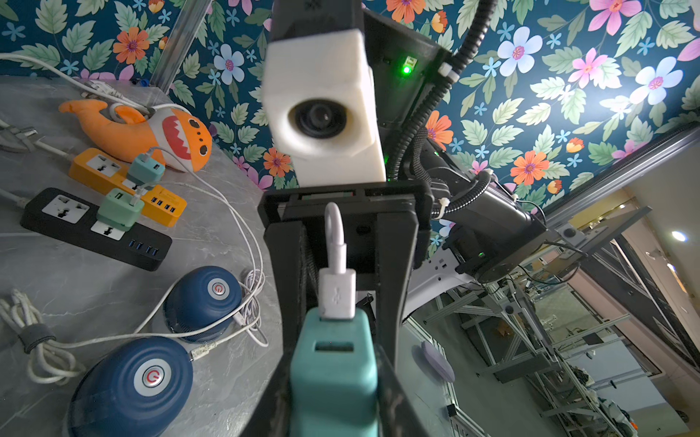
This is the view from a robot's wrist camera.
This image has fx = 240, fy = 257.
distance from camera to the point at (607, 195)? The camera is 61.7cm from the point at (607, 195).
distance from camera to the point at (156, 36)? The camera is 58.5cm from the point at (156, 36).
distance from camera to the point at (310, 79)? The camera is 7.5cm from the point at (310, 79).
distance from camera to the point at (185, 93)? The camera is 69.9cm from the point at (185, 93).
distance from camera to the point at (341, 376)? The camera is 6.0cm from the point at (341, 376).
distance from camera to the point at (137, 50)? The camera is 56.9cm from the point at (137, 50).
